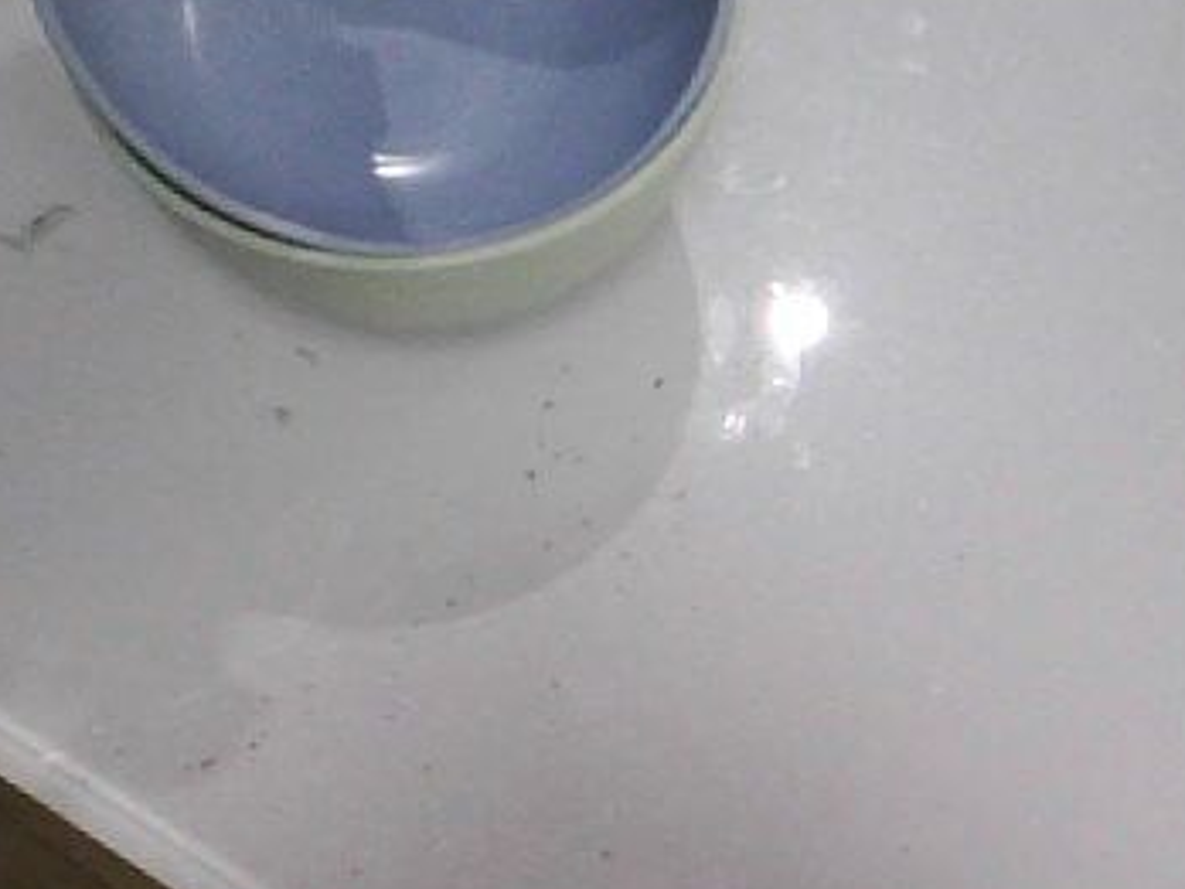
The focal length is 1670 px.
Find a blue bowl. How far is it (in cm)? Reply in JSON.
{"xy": [386, 49], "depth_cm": 38.2}
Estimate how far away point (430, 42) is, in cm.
38.3
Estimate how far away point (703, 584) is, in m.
0.350
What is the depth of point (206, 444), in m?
0.359
